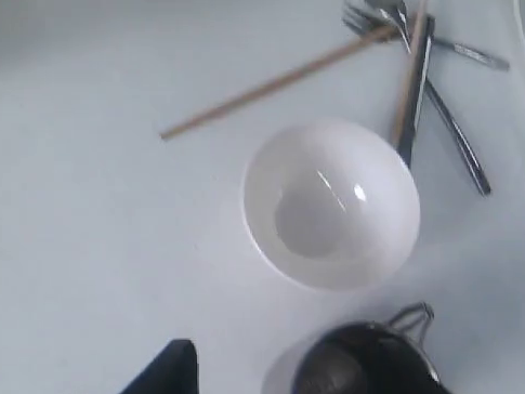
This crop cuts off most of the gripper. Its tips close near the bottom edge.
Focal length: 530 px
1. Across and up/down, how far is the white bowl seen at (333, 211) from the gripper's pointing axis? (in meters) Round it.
Right 0.04 meters, down 0.04 meters.
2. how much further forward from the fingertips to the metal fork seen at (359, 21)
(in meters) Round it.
0.36 meters.
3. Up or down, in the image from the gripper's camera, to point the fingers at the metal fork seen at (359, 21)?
Up.
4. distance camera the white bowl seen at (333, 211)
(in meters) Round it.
0.36 meters.
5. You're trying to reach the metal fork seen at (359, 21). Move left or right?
Right.
